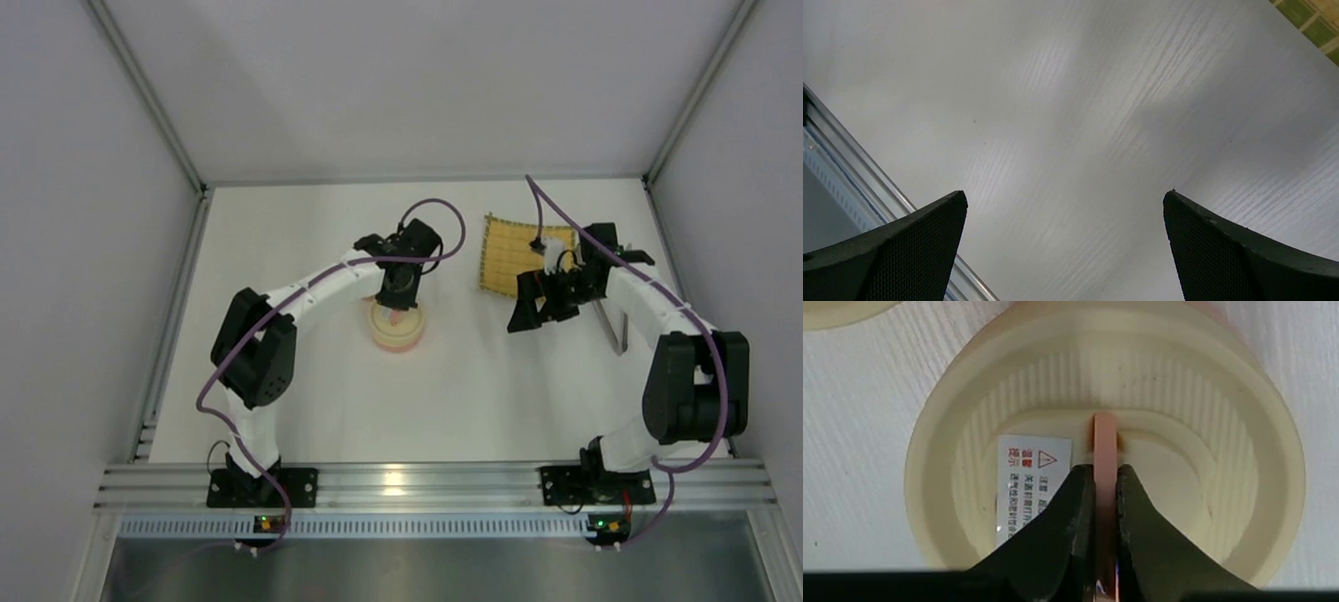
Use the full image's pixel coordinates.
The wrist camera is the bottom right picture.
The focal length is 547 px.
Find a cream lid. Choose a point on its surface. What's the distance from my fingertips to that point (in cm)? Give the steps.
Where the fingertips would meet: at (1102, 477), depth ≈ 14.9 cm
Cream lid: at (1203, 407), depth ≈ 14.8 cm
Forward = object depth - fingertip depth = 14.8 - 14.9 = -0.1 cm
Right of the fingertips ≈ 2.8 cm
Down from the fingertips ≈ -1.9 cm
Total distance = √(forward² + right² + down²) = √((-0.1)² + 2.8² + (-1.9)²) = 3.4 cm
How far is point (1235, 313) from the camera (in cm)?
19.6
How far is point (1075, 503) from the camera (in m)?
0.111
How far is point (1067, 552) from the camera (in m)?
0.086
